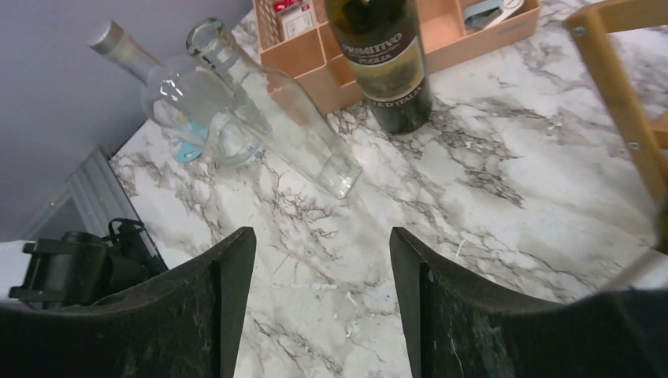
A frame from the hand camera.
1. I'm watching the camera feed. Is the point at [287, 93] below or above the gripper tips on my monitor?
Above.
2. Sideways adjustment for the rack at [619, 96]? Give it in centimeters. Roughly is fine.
Right 21 cm.
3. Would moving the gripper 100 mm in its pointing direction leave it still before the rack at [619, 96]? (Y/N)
Y.
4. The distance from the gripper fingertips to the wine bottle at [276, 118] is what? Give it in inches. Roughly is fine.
Approx. 6 in.
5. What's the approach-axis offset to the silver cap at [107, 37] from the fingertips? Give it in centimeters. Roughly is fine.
Approx. 22 cm.
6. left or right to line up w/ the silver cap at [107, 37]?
Left.
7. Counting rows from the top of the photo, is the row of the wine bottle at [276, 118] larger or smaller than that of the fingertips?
Smaller.
